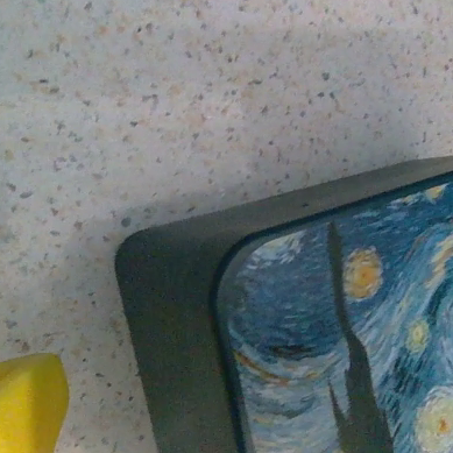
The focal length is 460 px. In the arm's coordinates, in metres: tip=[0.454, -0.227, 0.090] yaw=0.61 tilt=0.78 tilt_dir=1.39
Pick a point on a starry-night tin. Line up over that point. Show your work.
Starry-night tin: pixel (308, 323)
Spot straight below the gripper: (255, 376)
Offset right in the picture ≈ 0.014 m
Offset up in the picture ≈ 0.010 m
Picture right, in the arm's axes = (cos(yaw), sin(yaw)) = (cos(0.61), sin(0.61)) = (0.820, 0.573)
Picture up, in the arm's axes = (-sin(yaw), cos(yaw)) = (-0.573, 0.820)
Move = offset right × picture right + offset up × picture up = 0.014 × (0.820, 0.573) + 0.010 × (-0.573, 0.820) = (0.006, 0.016) m
New position = tip + move = (0.454, -0.227) + (0.006, 0.016) = (0.460, -0.211) m
Length of the move = √(0.006² + 0.016²) = 0.017 m
Lined up before moving (within 0.02 m)? 0.017 < 0.02, so yes
